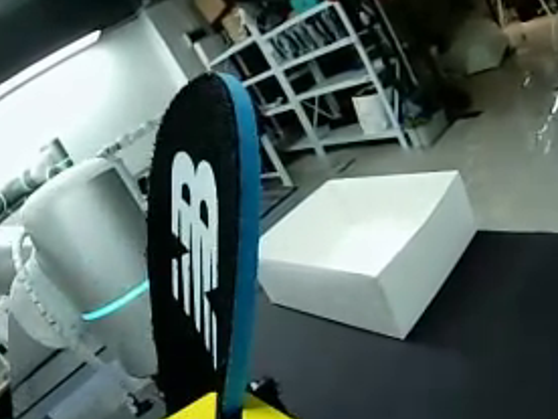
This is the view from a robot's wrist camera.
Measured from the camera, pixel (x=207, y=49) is 16.6ft away.
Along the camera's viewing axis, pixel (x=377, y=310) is 2.2ft out.
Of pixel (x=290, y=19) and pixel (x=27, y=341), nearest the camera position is pixel (x=27, y=341).
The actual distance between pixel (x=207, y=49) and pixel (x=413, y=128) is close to 9.6ft.
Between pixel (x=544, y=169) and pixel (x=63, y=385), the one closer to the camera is pixel (x=63, y=385).
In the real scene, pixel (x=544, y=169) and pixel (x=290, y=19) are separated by 8.2ft, point to point.
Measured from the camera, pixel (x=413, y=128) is 11.3ft away.
